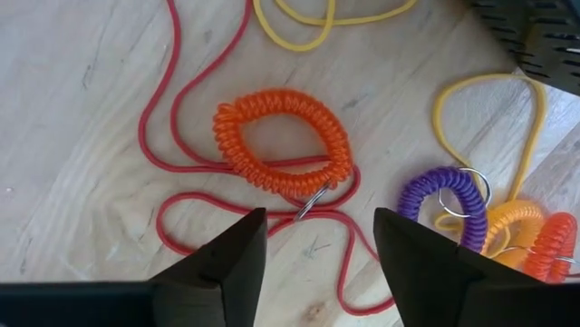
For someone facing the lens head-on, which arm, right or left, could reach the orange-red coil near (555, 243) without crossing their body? left
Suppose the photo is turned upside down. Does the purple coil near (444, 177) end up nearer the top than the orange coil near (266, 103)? yes
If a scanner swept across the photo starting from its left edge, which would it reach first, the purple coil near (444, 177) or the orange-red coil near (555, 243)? the purple coil
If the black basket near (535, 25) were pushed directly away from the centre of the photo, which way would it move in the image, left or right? right
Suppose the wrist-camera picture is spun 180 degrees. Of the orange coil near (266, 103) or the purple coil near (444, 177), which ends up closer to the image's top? the purple coil
